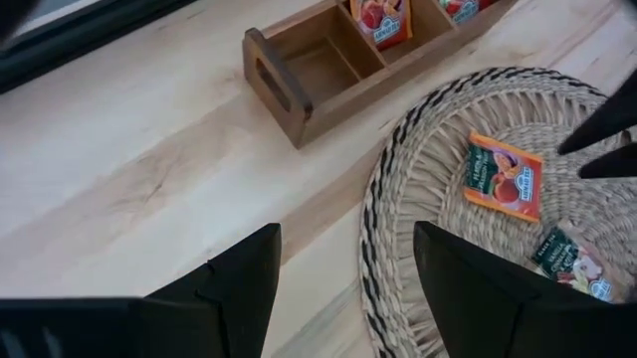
### How far off is pixel (x=305, y=292) from whoever took this picture? (Unit: mm) Roughly is fine. Digits only.
237

### how far away is pixel (x=161, y=52) from the camera in this shot
(Unit: mm) Roughly is fine. Digits only.
261

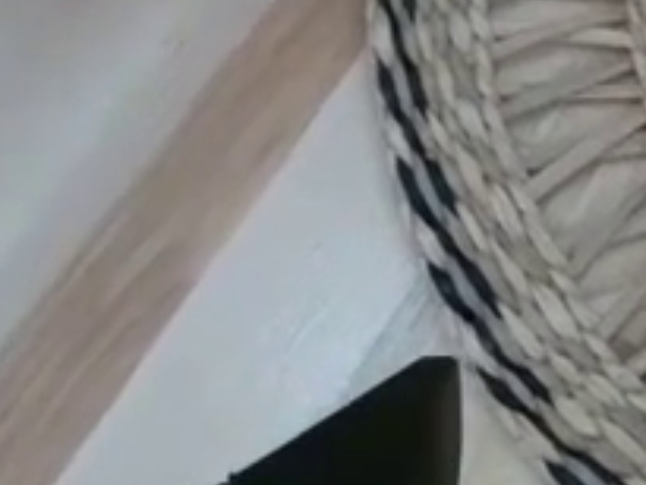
### How far off is pixel (x=483, y=165) from whoever took this picture? (Unit: mm) Roughly is fine. Digits only.
244

### how far away is pixel (x=149, y=218) from the camera in this shot
(Unit: mm) Roughly is fine. Digits only.
260

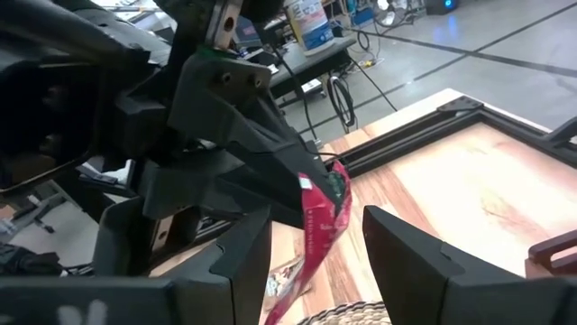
### How far off is pixel (x=462, y=56) from whoever took this picture? (Unit: mm) Roughly is fine. Digits only.
2835

### how far away is pixel (x=456, y=235) from the camera in this shot
(Unit: mm) Roughly is fine. Digits only.
379

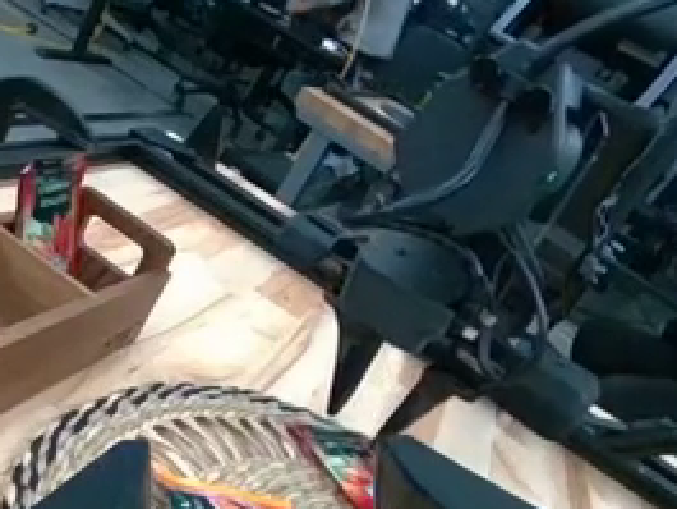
### How far off is pixel (x=629, y=85) from whoever took this picture? (Unit: mm) Roughly is fine. Digits only.
405

### how far away is pixel (x=310, y=326) from the camera in this shot
(Unit: mm) Roughly is fine. Digits only.
664

